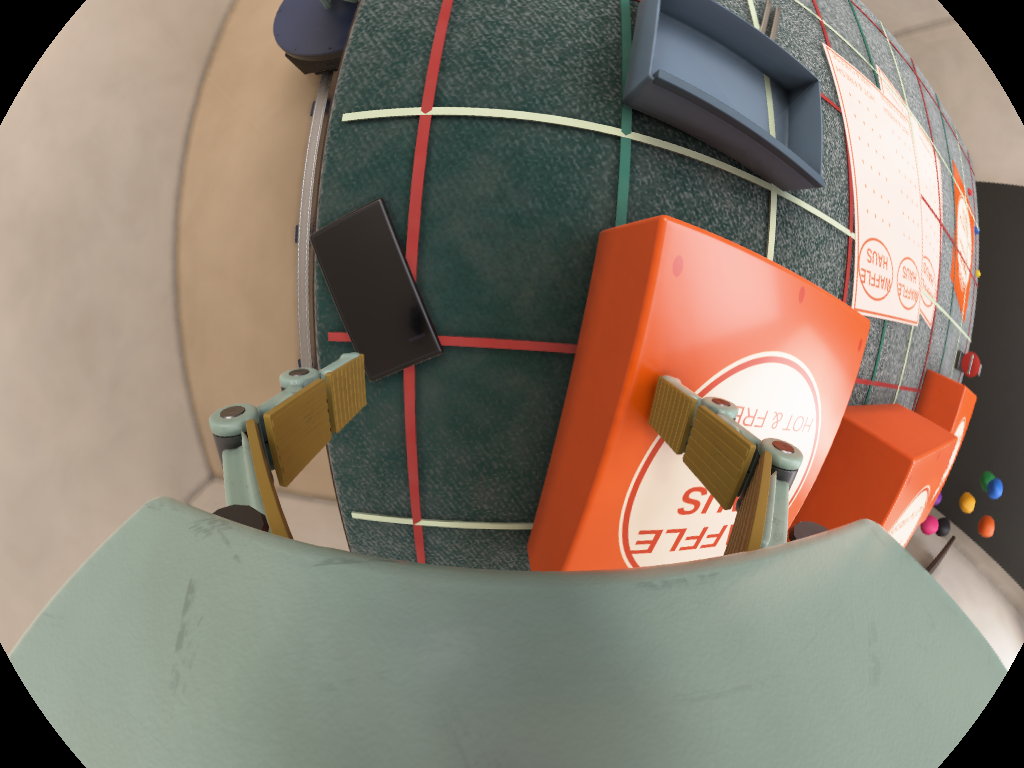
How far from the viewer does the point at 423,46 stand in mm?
206

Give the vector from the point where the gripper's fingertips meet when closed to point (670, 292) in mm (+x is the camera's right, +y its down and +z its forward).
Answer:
(93, -57, -17)

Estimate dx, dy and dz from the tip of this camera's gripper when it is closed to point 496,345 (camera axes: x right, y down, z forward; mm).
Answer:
(-14, -37, 104)

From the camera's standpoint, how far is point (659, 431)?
7.55 inches

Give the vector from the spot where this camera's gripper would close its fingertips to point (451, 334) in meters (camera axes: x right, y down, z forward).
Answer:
(-0.054, -0.047, 0.103)

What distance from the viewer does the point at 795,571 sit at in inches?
1.06

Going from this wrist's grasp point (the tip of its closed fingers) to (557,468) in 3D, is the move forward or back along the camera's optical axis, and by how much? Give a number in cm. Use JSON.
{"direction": "forward", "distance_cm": 11.7}

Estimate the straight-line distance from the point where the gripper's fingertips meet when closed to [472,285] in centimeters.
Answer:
13.1

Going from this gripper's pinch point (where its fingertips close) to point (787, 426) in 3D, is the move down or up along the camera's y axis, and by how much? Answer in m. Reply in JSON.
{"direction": "down", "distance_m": 0.032}

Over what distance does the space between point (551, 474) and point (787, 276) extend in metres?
0.274

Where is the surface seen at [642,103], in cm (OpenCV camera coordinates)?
(11.6, -25.0, 22.1)

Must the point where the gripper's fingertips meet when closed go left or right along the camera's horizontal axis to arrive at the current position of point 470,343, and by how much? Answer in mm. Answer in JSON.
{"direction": "left", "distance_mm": 37}

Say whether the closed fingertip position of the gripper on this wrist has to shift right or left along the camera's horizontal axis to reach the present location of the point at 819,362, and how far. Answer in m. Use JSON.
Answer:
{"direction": "right", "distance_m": 0.257}

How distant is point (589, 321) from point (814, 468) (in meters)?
0.280

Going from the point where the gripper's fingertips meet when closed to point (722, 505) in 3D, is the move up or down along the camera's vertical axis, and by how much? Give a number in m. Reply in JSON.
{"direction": "down", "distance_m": 0.049}

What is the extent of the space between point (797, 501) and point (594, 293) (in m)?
0.305

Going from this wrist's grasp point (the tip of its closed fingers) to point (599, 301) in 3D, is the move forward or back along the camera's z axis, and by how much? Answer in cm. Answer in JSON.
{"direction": "forward", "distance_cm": 6.3}

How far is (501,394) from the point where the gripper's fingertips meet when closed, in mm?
125

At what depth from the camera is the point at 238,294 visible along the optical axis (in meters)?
0.924

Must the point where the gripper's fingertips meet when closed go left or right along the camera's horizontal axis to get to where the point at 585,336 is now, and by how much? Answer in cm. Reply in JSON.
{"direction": "right", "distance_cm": 6.3}
